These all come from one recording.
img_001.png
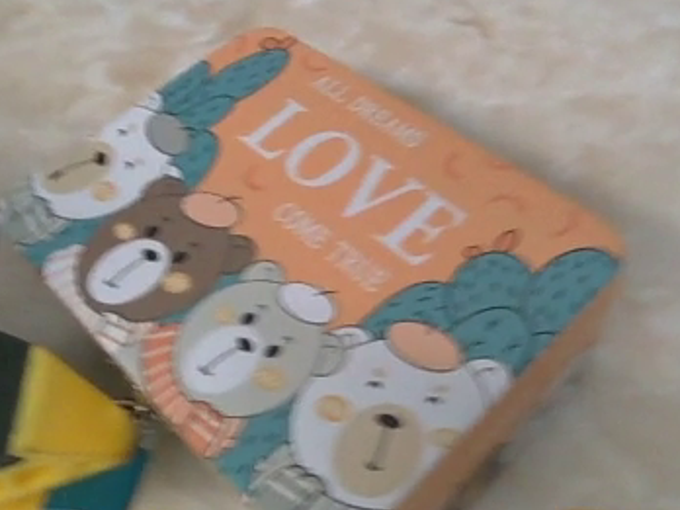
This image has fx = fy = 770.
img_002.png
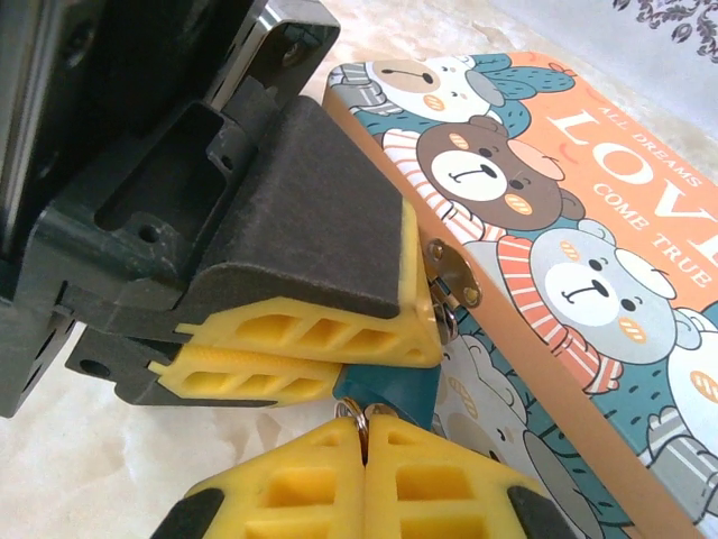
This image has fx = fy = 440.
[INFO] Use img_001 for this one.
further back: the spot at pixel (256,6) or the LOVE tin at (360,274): The spot at pixel (256,6)
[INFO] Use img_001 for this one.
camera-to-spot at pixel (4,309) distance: 13.1 inches
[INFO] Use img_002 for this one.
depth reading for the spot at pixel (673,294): 4.9 inches
